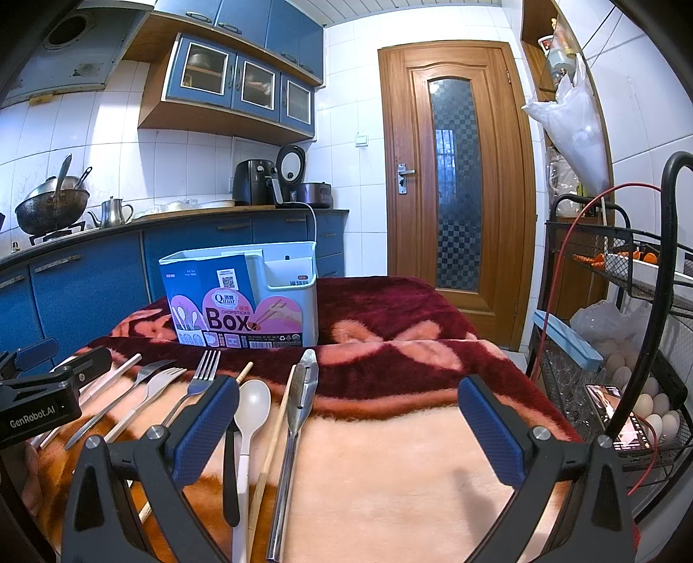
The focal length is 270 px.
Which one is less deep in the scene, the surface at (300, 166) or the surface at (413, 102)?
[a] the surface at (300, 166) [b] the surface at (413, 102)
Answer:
b
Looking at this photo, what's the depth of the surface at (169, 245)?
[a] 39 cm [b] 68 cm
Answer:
b
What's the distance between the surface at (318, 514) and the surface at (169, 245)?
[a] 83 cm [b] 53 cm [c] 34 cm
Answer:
a
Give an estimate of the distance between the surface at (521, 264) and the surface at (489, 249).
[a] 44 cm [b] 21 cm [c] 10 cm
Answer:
b
